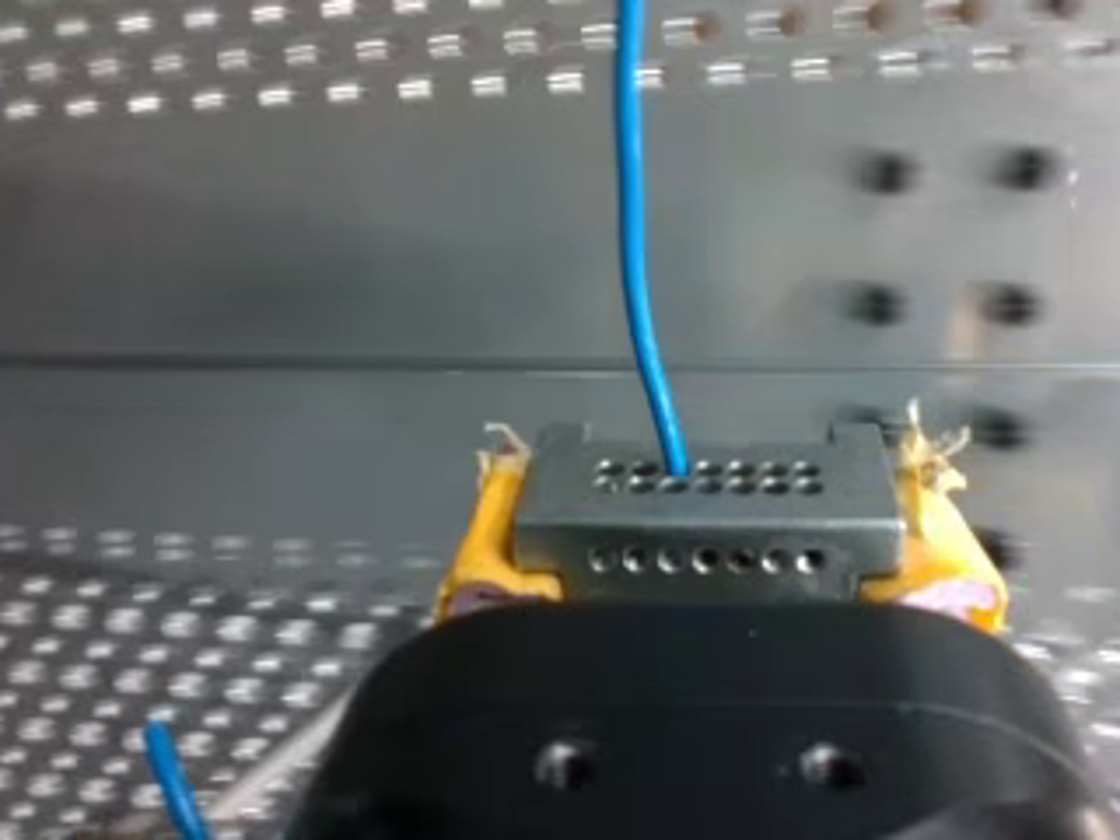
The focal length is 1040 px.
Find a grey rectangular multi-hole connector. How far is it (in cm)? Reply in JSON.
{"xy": [775, 526], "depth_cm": 11.2}
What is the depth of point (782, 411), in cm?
26.4
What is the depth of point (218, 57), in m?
0.275
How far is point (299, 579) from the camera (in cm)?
30.7
